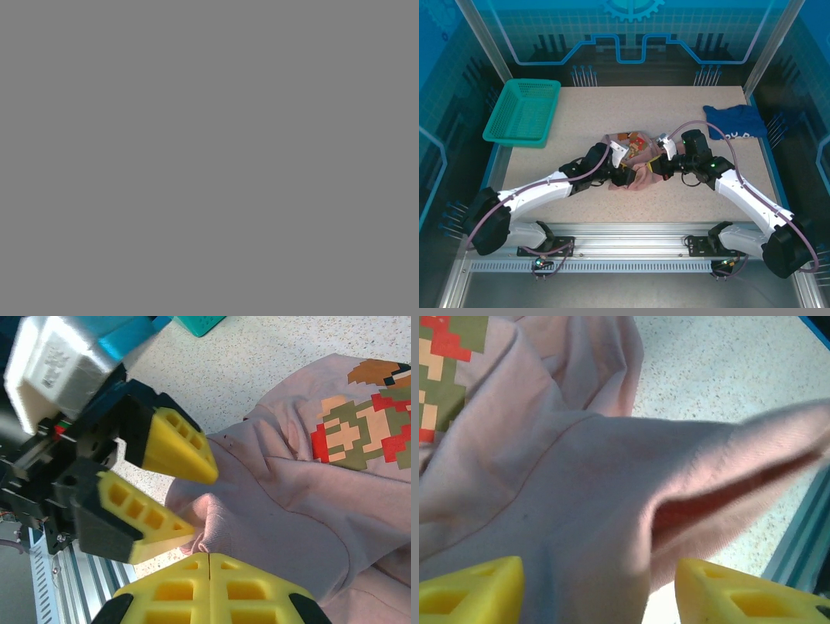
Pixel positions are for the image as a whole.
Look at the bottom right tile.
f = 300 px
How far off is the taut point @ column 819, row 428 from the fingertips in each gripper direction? Head 0.051 m right, 0.048 m up and 0.001 m back.
